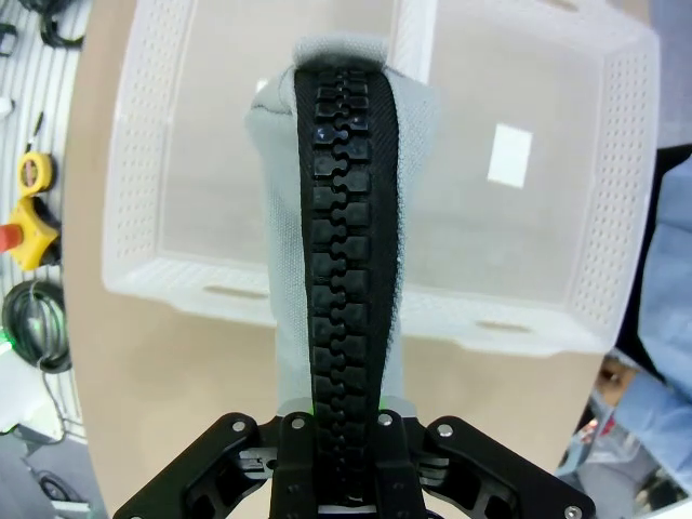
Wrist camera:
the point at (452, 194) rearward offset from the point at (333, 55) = 22.8 cm
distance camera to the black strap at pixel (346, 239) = 8.8 cm
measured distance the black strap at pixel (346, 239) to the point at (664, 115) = 181.3 cm
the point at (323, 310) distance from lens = 9.1 cm
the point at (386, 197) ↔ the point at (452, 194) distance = 25.4 cm
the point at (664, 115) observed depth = 115.7 cm
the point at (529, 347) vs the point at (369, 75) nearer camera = The point at (369, 75)
